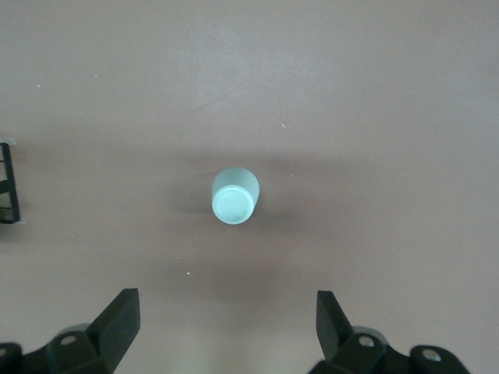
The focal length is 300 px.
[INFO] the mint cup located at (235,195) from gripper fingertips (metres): 0.24
